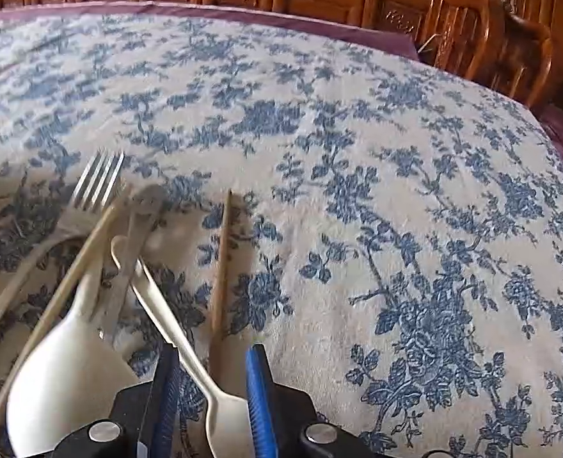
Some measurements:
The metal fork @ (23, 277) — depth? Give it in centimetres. 17.1 cm.
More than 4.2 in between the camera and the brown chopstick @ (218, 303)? Yes.
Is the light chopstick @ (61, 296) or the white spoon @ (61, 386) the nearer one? The white spoon.
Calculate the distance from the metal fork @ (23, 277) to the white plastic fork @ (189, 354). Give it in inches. 4.0 in.
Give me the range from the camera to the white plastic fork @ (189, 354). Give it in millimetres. 155 mm.
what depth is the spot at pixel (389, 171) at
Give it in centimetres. 28.7 cm.
